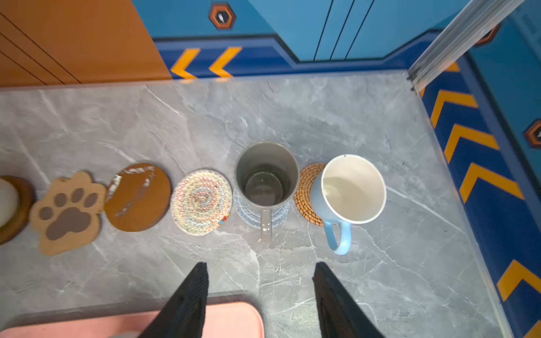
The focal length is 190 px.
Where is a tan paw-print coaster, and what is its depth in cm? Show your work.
Pixel: (64, 216)
Edges: (59, 178), (80, 246)
Apparent span = sqrt((80 - 59)^2 + (246 - 178)^2) = 71 px
Physical span ≈ 12.3 cm
Depth = focal length * physical span / apparent span = 190 * 12.3 / 71 = 32.9 cm
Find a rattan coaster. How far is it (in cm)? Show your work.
Pixel: (312, 169)
Edges: (308, 220), (310, 164)
Apparent span = sqrt((310 - 308)^2 + (220 - 164)^2) = 56 px
Physical span ≈ 9.6 cm
Depth = focal length * physical span / apparent span = 190 * 9.6 / 56 = 32.6 cm
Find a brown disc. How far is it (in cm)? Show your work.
Pixel: (137, 196)
Edges: (107, 190), (168, 205)
Apparent span = sqrt((168 - 107)^2 + (205 - 190)^2) = 63 px
Physical span ≈ 10.7 cm
Depth = focal length * physical span / apparent span = 190 * 10.7 / 63 = 32.3 cm
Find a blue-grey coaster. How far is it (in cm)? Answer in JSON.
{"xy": [248, 215], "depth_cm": 32.5}
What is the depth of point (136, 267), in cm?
30.0
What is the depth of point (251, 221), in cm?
32.2
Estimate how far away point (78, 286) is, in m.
0.290
